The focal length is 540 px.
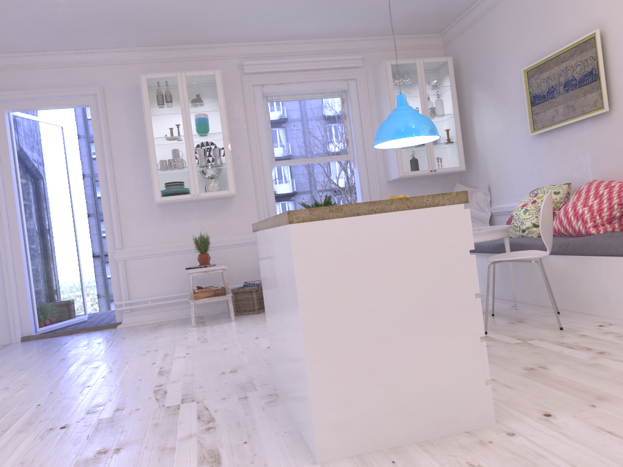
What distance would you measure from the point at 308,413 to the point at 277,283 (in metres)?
0.57

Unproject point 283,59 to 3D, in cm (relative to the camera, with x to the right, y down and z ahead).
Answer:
(-31, -194, 601)

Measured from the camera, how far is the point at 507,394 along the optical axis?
7.29 feet

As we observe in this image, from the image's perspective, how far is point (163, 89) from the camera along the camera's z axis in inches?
215

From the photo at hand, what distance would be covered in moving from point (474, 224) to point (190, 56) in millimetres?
3637

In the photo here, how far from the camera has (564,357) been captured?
264 cm

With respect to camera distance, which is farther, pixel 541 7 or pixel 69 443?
pixel 541 7

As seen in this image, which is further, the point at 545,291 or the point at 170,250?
the point at 170,250

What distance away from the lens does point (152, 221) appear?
5799 millimetres

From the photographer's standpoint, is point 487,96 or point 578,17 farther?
point 487,96

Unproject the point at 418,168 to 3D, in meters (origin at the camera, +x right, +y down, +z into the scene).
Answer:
(1.20, -0.73, 6.03)

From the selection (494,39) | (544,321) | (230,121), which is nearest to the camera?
(544,321)

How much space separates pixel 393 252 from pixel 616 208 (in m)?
2.71

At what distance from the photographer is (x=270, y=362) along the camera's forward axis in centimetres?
330

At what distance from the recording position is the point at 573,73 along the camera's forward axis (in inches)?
173

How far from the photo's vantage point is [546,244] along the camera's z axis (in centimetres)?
334

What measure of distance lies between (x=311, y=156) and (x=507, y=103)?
221 centimetres

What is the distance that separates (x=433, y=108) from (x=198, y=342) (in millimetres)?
3683

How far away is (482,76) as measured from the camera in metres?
5.82

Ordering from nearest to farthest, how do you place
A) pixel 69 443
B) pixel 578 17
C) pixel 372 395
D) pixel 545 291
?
pixel 372 395, pixel 69 443, pixel 545 291, pixel 578 17

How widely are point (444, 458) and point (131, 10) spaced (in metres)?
4.63

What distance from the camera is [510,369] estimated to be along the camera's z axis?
256 centimetres

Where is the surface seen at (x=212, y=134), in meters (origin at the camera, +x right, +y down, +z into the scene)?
(-1.02, -1.02, 5.56)
